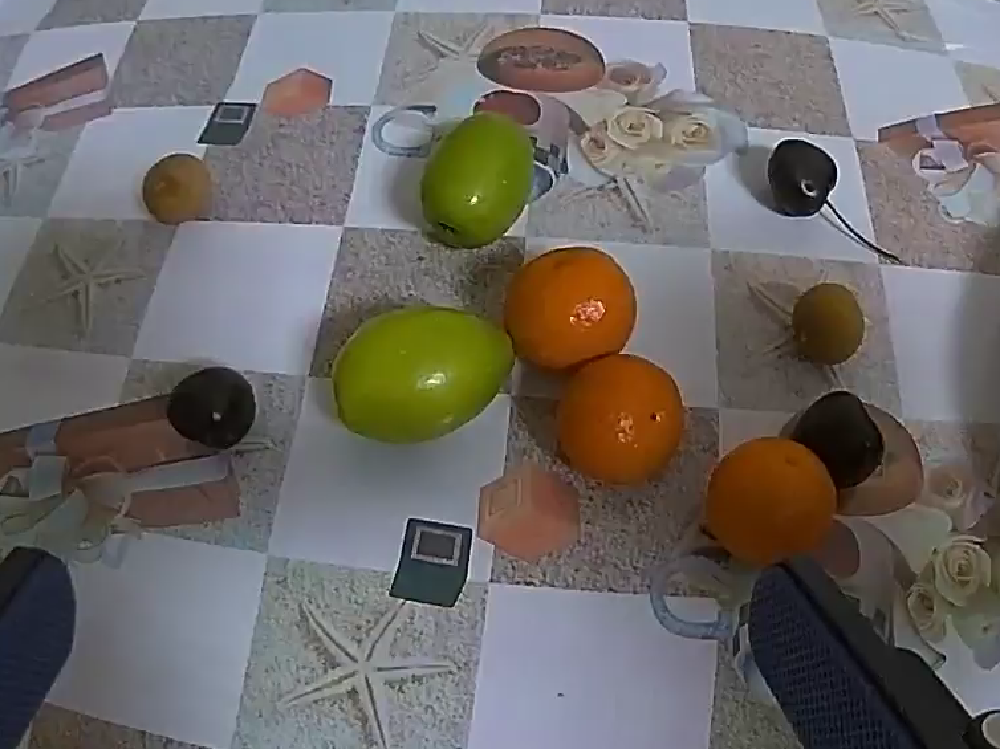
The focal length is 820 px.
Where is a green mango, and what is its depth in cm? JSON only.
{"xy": [415, 374], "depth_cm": 23.1}
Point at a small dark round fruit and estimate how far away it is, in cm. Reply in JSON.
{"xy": [216, 403], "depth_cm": 25.0}
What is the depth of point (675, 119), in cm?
30.9
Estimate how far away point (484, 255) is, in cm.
28.7
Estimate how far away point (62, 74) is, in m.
0.374
